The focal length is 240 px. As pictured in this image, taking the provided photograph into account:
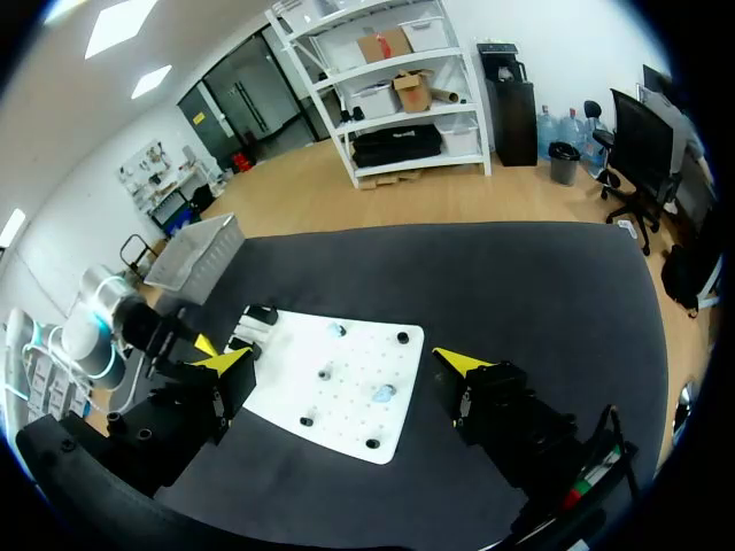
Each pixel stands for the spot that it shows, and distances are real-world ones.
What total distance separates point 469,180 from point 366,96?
96.1cm

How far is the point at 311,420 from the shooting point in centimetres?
22.9

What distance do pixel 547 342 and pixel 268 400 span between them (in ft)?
1.12

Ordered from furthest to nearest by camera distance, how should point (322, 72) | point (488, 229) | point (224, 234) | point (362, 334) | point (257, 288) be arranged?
point (322, 72) → point (224, 234) → point (257, 288) → point (488, 229) → point (362, 334)

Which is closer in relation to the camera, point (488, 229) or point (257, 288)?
point (488, 229)

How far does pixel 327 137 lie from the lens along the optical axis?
3.43m

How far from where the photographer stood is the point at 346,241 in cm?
42.9

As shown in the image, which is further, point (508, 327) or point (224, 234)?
point (224, 234)

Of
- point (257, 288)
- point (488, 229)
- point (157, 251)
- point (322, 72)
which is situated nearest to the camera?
point (488, 229)

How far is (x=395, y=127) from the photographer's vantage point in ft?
5.92

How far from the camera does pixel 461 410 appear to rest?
7.3 centimetres

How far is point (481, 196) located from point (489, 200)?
69 millimetres

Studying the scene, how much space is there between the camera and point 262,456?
22.1 cm

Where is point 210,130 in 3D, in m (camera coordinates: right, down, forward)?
(-2.701, -2.652, 3.544)

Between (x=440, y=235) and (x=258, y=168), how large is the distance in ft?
14.24

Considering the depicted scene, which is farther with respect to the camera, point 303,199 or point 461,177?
point 303,199

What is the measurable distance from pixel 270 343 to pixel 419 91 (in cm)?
162.8

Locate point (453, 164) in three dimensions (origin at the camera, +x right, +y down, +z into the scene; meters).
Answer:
(0.853, -0.870, 1.789)

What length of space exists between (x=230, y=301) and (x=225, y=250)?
0.15 meters

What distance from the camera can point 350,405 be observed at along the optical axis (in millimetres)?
234

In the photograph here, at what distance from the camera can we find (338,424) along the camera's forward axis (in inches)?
8.81

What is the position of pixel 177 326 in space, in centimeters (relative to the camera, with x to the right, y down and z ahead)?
(-27.1, 9.1, 30.1)

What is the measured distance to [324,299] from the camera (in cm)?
35.7
